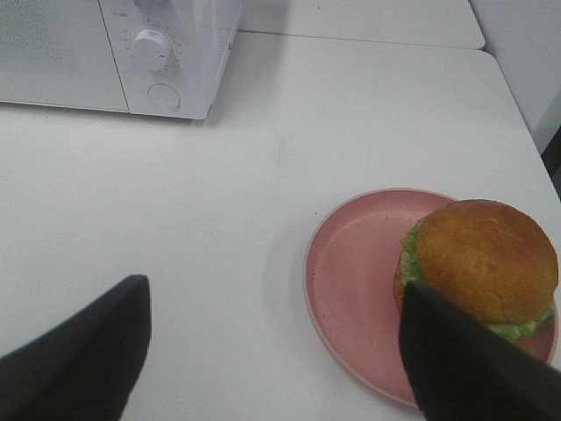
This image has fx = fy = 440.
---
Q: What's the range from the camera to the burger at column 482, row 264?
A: 30.0 centimeters
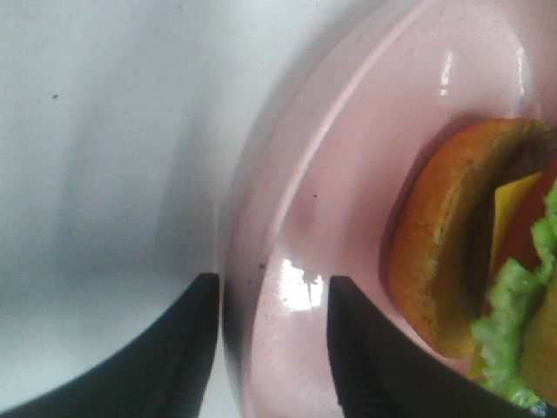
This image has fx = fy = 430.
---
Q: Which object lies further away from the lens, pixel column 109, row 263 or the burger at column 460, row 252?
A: The burger at column 460, row 252
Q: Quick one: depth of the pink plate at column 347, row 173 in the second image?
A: 14.4 centimeters
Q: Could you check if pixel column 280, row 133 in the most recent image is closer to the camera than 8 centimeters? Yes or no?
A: No
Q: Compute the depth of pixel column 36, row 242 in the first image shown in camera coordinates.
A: 40.7 centimeters
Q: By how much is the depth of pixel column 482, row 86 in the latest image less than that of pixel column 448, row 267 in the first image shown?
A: 14.9 centimeters
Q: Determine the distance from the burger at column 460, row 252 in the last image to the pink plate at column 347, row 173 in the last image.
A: 5.3 centimeters
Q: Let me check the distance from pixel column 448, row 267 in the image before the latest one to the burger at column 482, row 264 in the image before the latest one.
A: 2.3 centimeters
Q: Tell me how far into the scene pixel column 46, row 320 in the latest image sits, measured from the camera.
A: 10.8 centimeters
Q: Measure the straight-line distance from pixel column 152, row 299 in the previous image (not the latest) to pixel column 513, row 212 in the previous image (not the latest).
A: 29.1 centimeters
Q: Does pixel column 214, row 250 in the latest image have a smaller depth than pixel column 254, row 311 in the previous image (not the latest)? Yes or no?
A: Yes
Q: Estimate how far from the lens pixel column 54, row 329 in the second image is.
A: 11.0 centimeters
